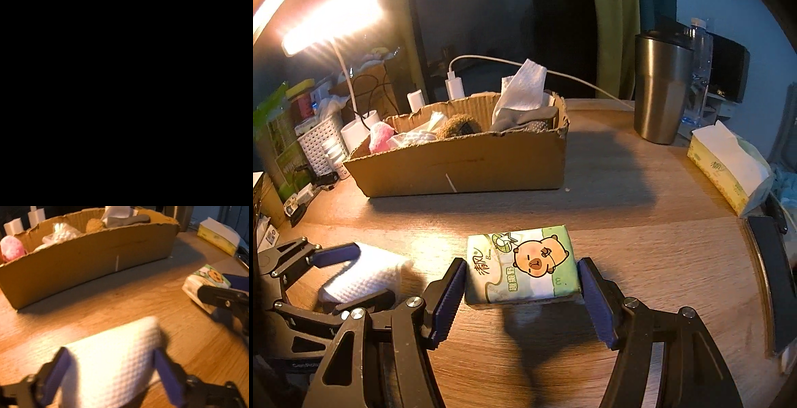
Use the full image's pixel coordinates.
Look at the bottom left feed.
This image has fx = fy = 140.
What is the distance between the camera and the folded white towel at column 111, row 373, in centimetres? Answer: 9.5 centimetres
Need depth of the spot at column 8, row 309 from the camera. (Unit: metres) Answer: 0.146 metres
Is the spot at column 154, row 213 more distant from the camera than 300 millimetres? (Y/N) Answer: N
